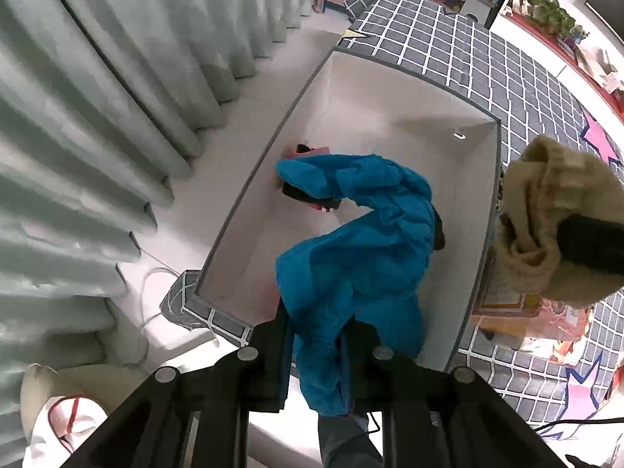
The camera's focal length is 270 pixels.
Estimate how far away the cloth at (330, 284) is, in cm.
10.0
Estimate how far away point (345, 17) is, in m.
1.146
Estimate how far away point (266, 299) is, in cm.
27.0
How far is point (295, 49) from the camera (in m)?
1.058
